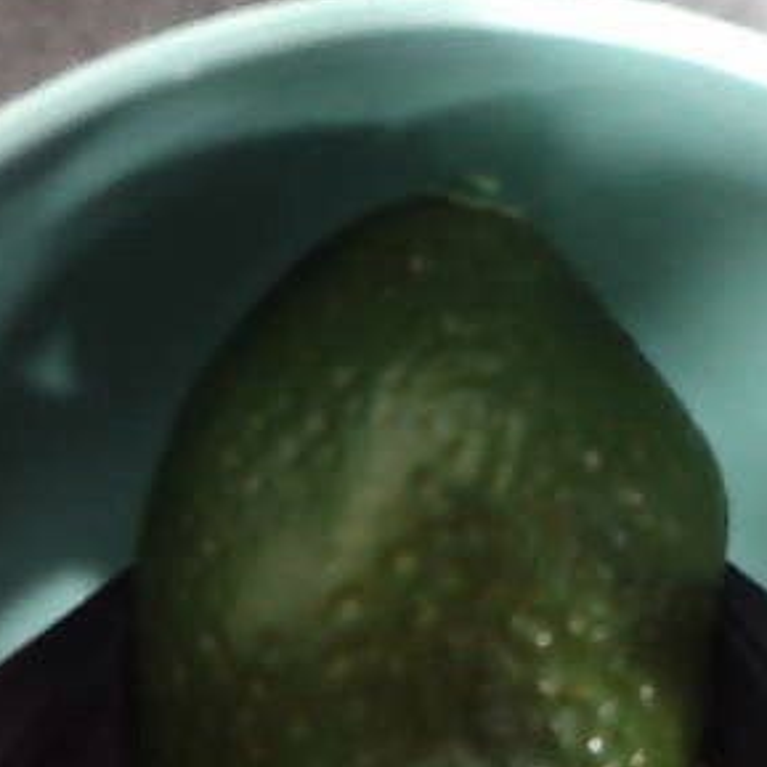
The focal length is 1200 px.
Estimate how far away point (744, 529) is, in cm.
14.8
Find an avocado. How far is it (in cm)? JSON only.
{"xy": [433, 540], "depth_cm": 8.7}
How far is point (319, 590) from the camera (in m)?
0.087
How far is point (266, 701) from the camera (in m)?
0.087
